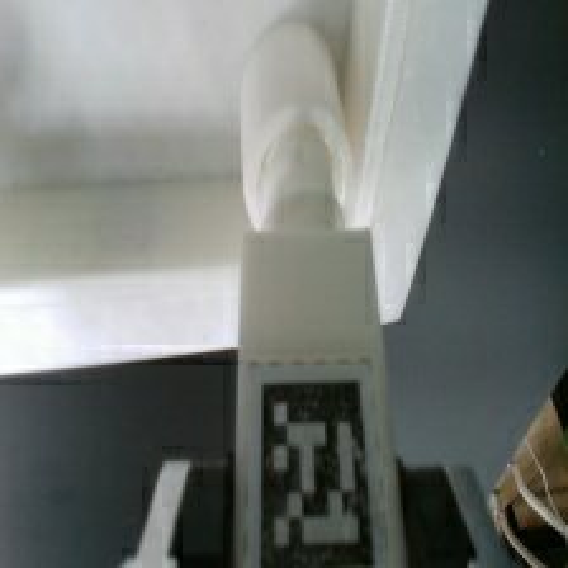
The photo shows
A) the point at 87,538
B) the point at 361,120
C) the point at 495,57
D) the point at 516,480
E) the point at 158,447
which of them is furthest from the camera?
the point at 516,480

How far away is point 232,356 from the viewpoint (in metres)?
0.202

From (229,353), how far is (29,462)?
0.385 feet

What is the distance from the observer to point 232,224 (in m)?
0.138

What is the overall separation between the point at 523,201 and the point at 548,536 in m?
2.441

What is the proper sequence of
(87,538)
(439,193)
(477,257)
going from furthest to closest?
(87,538) → (477,257) → (439,193)

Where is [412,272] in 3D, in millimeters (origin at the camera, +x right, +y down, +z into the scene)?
(46, -1, 147)

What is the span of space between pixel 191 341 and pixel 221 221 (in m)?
0.026

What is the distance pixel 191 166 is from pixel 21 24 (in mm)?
54

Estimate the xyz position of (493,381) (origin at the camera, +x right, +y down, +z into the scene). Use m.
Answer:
(0.126, 0.035, 0.248)

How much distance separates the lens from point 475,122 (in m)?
0.158

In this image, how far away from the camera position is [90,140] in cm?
13.4

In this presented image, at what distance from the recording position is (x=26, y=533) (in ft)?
0.825

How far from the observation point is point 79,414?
20.5 cm

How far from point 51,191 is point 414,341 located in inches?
6.80

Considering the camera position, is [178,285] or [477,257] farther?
[477,257]

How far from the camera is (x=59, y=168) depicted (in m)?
0.137

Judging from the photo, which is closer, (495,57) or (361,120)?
(361,120)

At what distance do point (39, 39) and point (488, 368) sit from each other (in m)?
0.239

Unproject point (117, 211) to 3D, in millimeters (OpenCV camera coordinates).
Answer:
(-58, -13, 137)

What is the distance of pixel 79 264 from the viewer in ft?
0.415

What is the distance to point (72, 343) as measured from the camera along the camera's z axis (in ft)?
0.443
